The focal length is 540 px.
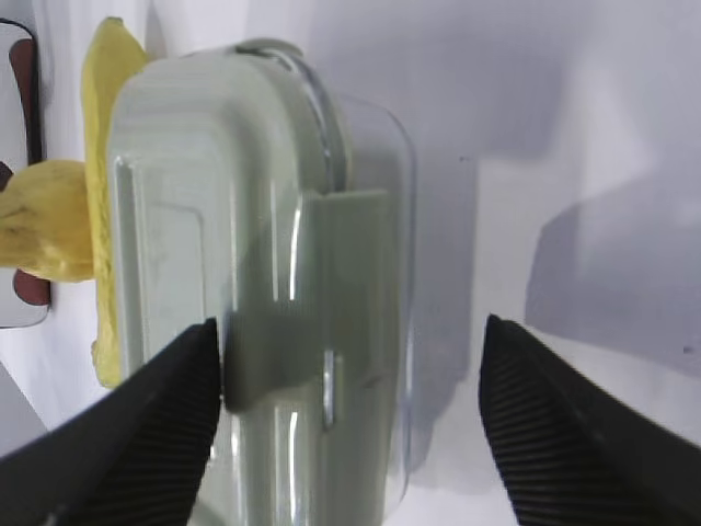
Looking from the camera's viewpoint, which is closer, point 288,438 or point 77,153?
point 288,438

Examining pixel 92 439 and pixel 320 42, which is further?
pixel 320 42

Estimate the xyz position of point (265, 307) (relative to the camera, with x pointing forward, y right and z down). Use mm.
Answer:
(117, -19, 14)

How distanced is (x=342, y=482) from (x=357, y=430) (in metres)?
0.012

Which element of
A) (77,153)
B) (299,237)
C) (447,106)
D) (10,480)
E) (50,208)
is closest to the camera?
(10,480)

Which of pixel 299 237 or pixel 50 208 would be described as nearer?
pixel 299 237

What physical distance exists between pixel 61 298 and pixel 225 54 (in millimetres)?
387

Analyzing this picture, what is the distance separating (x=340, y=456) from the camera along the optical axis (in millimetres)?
122

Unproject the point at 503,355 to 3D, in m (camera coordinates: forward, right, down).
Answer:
(0.104, 0.029, 0.022)

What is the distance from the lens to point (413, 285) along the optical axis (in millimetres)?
164

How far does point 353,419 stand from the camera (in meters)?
0.123

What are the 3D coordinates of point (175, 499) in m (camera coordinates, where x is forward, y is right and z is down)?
(0.095, -0.031, 0.045)

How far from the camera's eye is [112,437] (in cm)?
7.5

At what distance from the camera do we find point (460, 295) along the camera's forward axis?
15.1 cm

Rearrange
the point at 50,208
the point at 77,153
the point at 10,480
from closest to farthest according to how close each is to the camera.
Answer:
the point at 10,480 → the point at 50,208 → the point at 77,153

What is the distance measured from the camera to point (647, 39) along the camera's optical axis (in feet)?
0.358

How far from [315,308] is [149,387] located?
37 millimetres

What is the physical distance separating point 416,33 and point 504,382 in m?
0.099

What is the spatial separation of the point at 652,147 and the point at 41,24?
1.441 ft

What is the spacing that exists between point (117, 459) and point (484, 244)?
0.102 m

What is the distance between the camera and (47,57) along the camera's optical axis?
39.9cm

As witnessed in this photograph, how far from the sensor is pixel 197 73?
130 mm

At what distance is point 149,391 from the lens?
0.286ft
